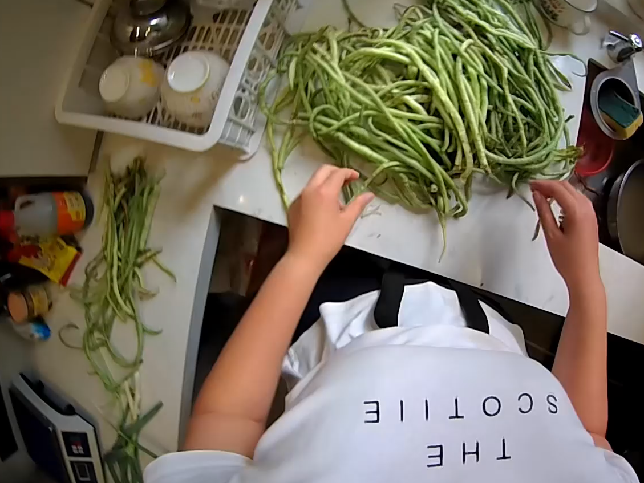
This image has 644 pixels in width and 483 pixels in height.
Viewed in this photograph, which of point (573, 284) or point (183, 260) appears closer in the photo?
point (573, 284)

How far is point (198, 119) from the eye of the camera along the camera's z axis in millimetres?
468

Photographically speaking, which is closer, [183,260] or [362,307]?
[362,307]

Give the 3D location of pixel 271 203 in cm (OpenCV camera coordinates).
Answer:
(-8.0, -6.2, 55.6)

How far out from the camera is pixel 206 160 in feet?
1.836

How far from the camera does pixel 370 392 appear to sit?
0.748 feet

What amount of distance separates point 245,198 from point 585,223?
489 millimetres

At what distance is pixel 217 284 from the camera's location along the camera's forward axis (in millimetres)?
1040

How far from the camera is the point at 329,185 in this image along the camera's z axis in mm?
413

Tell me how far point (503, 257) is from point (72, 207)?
2.536 feet

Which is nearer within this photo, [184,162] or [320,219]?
[320,219]

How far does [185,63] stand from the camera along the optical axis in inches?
15.98

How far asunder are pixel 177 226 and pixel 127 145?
19.8cm

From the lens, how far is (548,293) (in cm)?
50.2

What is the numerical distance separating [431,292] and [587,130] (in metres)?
0.633

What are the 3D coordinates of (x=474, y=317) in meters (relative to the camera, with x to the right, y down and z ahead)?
(0.189, 0.094, 0.398)

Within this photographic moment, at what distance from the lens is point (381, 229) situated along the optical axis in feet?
1.728

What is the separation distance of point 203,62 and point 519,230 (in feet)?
1.763

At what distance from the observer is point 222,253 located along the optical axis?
1.024m

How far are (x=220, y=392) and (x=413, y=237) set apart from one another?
35.2 centimetres

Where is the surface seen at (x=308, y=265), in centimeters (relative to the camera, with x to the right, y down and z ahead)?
(-1.6, 2.8, 40.0)
